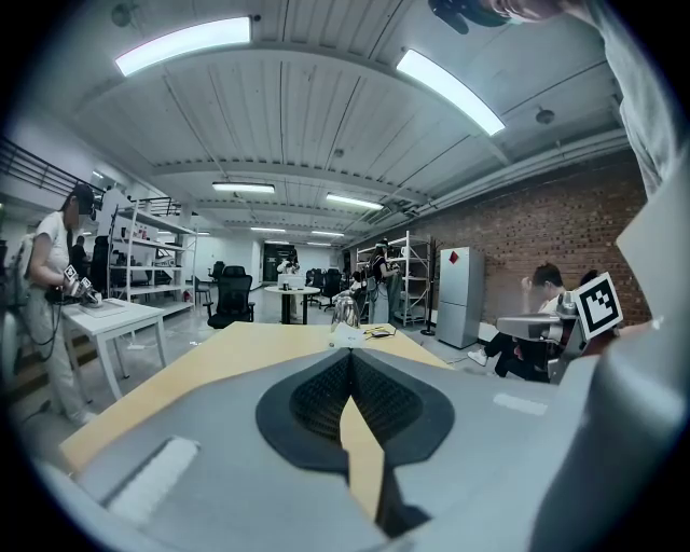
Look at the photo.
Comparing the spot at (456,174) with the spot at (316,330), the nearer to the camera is the spot at (316,330).
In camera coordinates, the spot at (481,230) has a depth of 2.22 metres.
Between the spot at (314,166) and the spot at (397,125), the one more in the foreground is the spot at (397,125).
